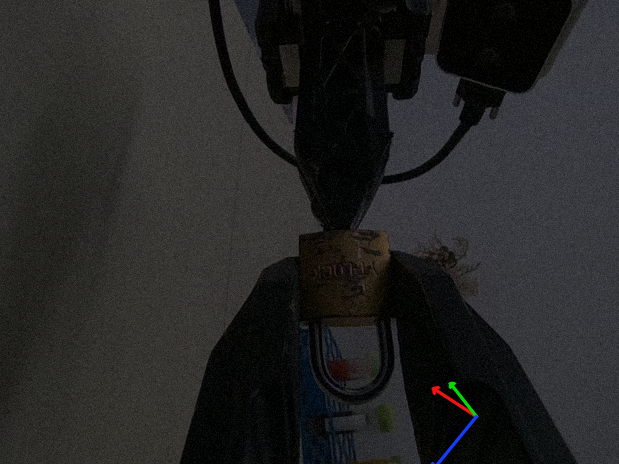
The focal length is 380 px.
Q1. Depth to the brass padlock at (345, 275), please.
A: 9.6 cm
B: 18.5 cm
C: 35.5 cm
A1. A

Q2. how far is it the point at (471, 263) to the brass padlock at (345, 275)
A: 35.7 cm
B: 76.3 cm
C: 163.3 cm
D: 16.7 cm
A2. B

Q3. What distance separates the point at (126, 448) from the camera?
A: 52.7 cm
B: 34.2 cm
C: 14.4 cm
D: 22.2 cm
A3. D

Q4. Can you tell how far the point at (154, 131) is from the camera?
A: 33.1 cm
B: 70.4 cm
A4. A

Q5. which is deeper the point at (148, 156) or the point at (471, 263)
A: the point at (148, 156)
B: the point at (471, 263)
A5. B

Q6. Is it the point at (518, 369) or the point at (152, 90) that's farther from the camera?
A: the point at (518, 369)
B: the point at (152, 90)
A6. B

